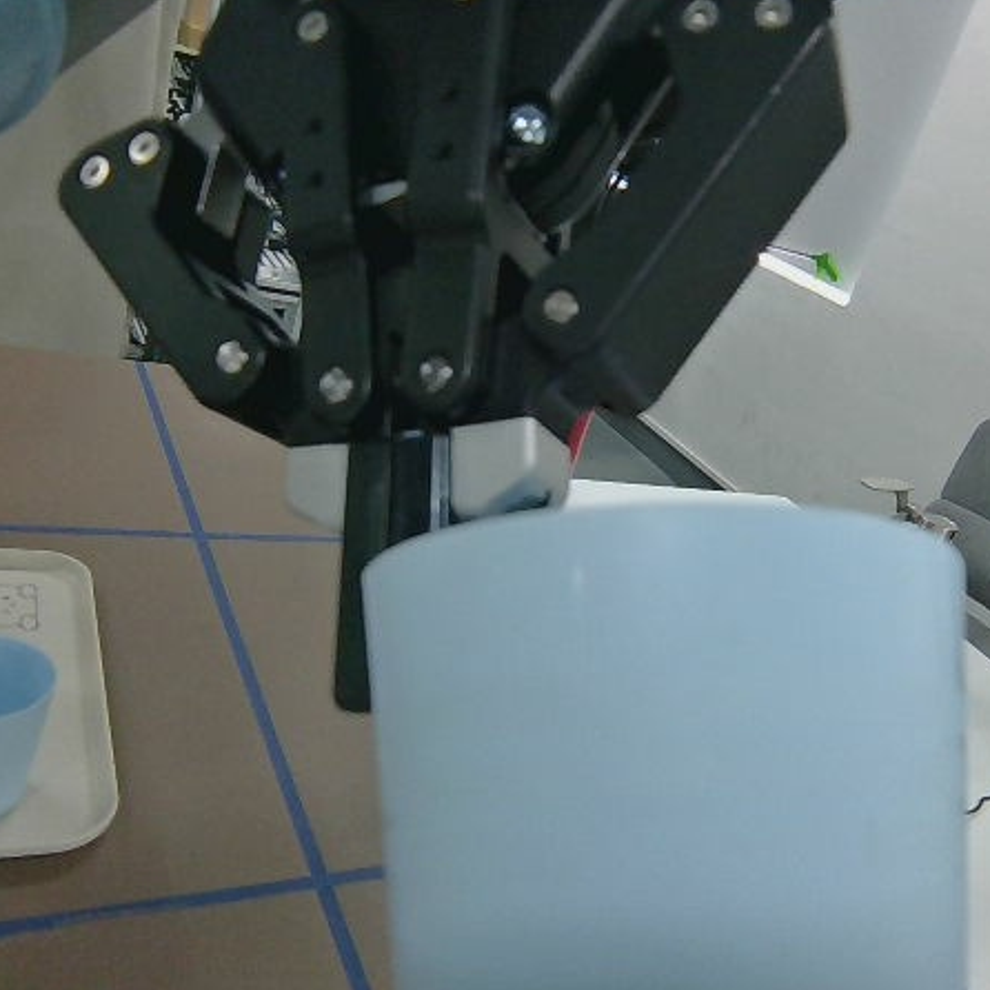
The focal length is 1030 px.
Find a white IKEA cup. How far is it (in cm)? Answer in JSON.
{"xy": [671, 724], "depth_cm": 11.4}
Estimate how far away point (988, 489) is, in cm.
255.6
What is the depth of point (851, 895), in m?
0.118
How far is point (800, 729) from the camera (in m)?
0.116
